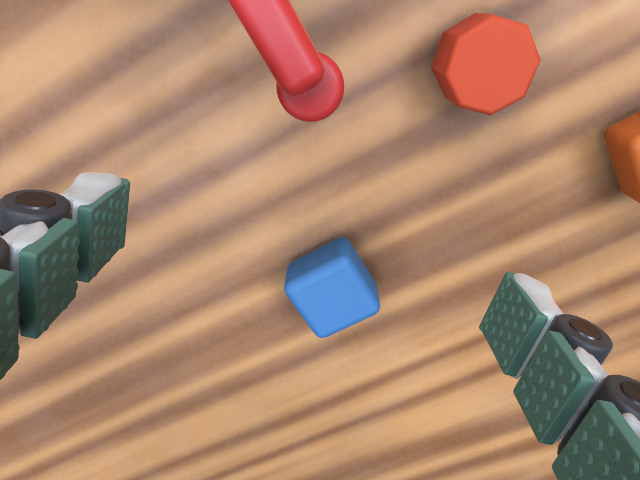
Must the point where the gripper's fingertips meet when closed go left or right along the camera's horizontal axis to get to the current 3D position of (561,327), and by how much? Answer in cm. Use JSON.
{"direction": "right", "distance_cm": 6.4}

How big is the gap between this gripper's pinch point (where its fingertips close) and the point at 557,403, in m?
0.07

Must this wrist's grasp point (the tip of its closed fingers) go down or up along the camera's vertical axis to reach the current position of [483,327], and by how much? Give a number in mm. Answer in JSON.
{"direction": "down", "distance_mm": 23}

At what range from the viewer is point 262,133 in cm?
35.8

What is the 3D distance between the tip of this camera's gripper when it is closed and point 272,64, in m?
0.07

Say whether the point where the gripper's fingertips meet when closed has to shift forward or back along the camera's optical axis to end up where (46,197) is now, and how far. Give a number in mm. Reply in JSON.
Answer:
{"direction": "back", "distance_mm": 35}

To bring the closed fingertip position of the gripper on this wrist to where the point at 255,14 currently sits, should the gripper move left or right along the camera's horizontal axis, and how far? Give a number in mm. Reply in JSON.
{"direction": "left", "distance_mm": 21}

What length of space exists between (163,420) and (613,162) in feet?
1.53

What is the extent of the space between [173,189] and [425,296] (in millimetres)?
230

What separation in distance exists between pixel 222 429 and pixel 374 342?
0.19m

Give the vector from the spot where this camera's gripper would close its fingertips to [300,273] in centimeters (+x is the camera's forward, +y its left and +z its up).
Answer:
(22.2, 1.4, -2.0)

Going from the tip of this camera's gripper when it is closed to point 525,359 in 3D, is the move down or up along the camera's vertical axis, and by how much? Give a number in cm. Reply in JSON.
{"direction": "down", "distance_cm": 2.8}

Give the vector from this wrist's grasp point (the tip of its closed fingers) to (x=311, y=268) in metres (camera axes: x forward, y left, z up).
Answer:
(0.218, 0.005, -0.016)

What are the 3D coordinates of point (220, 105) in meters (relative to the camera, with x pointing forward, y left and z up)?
(0.349, 0.072, 0.098)

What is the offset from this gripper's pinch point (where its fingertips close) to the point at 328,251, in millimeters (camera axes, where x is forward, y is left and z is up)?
(227, -8, -4)

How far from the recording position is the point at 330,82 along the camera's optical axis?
0.18 meters

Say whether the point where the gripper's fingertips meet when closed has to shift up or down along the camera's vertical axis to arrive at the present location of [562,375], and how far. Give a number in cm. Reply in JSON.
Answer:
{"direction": "down", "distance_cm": 2.7}

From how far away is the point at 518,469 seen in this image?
0.51 m

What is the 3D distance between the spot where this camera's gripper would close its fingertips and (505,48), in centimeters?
21.5

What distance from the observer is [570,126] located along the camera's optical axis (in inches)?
13.89
